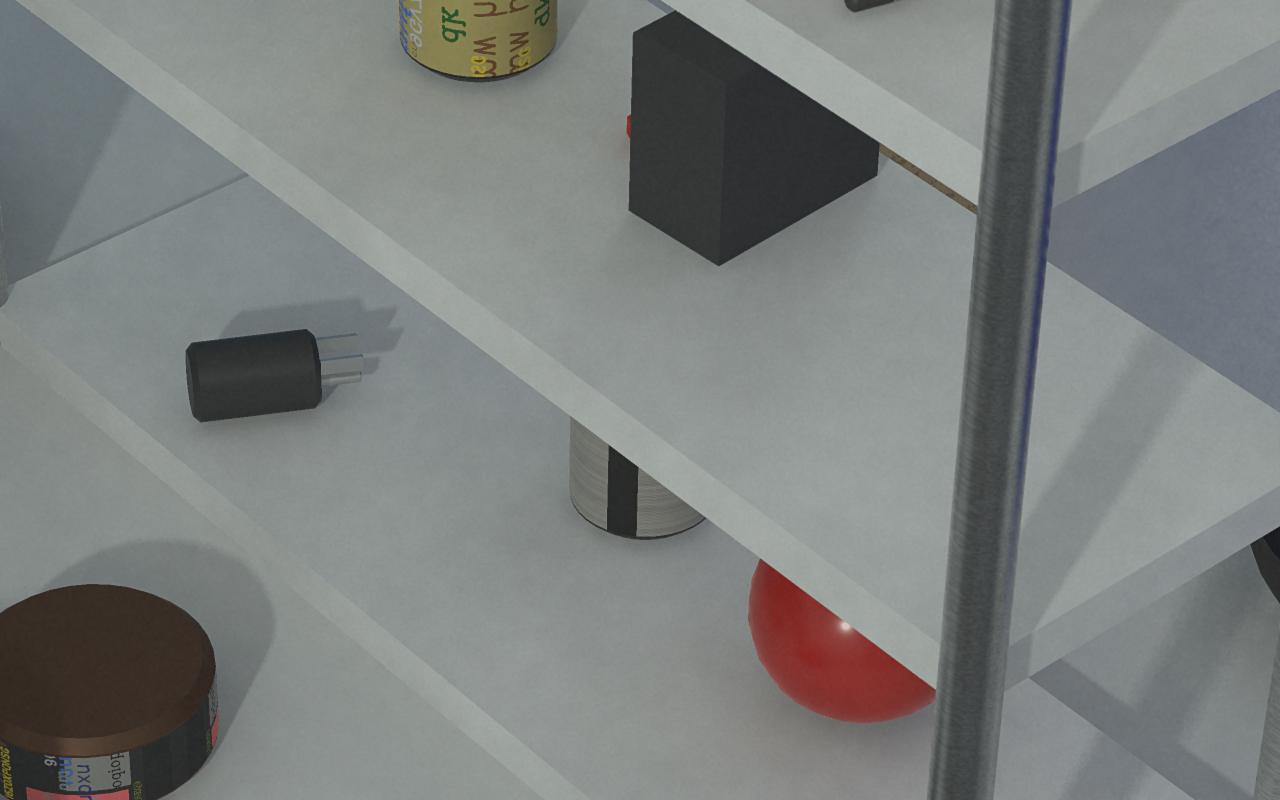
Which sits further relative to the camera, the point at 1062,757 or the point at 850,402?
the point at 1062,757

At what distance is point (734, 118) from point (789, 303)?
0.203 feet

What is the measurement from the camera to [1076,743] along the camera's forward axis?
1.438 meters

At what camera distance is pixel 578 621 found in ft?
4.860

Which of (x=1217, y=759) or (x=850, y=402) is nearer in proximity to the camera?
(x=850, y=402)

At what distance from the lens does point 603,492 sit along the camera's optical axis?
1.503 metres

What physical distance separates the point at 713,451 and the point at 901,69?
182 mm

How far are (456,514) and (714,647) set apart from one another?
0.113 metres

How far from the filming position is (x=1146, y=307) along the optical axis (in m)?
1.658

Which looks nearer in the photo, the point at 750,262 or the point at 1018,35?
the point at 1018,35

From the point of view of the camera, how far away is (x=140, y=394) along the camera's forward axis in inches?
61.99

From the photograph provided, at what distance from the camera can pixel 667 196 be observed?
1360mm

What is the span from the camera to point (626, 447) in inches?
51.46

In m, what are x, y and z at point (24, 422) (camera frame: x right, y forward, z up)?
(-0.227, 1.588, -0.008)

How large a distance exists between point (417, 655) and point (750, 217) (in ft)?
0.696

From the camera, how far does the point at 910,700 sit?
1416 mm

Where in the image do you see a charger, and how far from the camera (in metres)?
[266,373], 1.548 metres

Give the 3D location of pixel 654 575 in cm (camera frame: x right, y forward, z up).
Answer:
(0.5, 150.1, -6.1)
